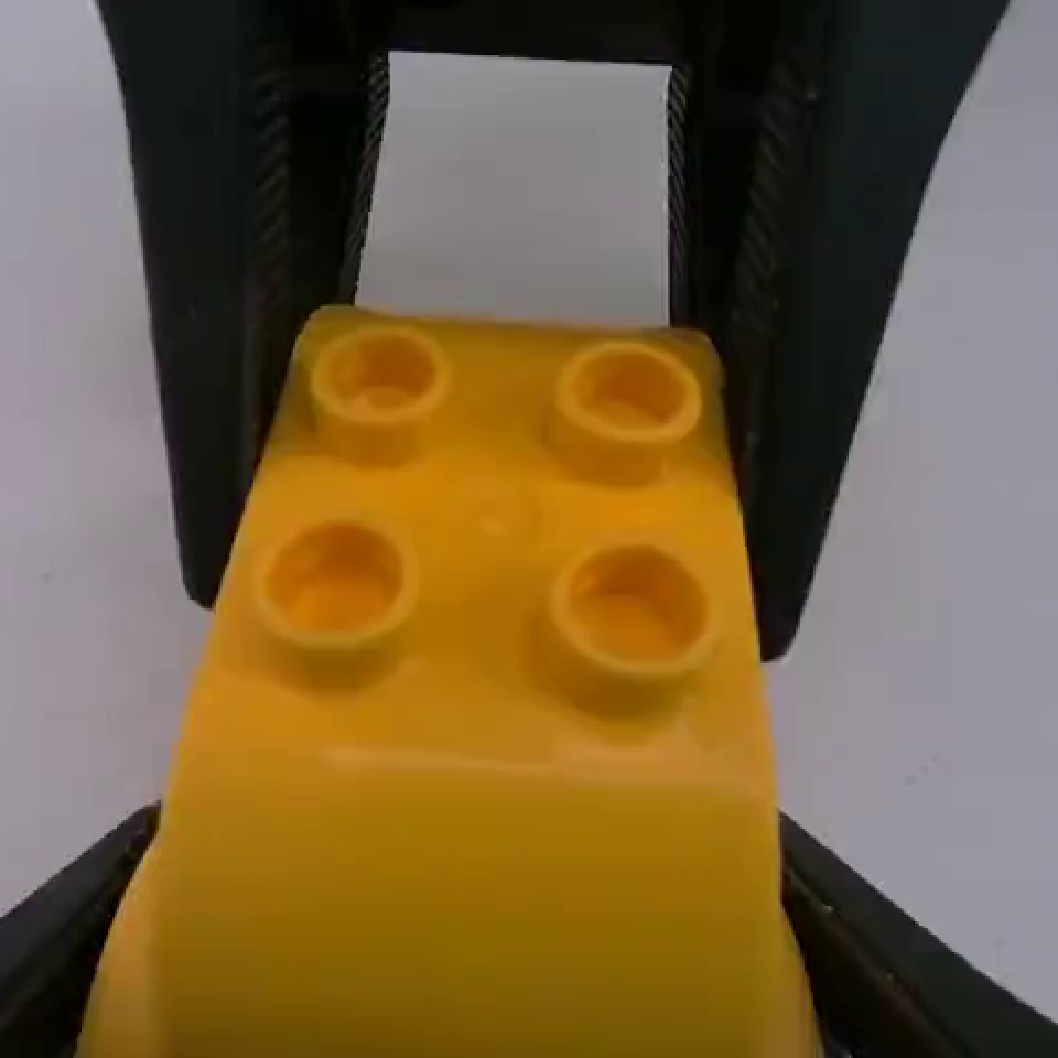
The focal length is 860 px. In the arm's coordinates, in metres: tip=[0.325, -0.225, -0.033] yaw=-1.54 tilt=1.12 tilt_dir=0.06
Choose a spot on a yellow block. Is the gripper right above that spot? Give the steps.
Yellow block: pixel (492, 686)
Going straight down, the gripper lands at: (448, 849)
Offset right in the image ≈ 0.005 m
Offset up in the image ≈ -0.006 m (measured parallel to the ground, though from here the point appears above the landing spot)
Image right, in the arm's axes = (cos(yaw), sin(yaw)) = (cos(-1.54), sin(-1.54)) = (0.031, -1.000)
Image up, in the arm's axes = (-sin(yaw), cos(yaw)) = (1.000, 0.031)
Move = offset right × image right + offset up × image up = 0.005 × (0.031, -1.000) + (-0.006) × (1.000, 0.031) = (-0.006, -0.005) m
Goal = tip + move = (0.325, -0.225) + (-0.006, -0.005) = (0.319, -0.230) m
Distance to move = √((-0.006)² + (-0.005)²) = 0.008 m
Lined up (within 0.02 m)? 0.008 < 0.02, so yes
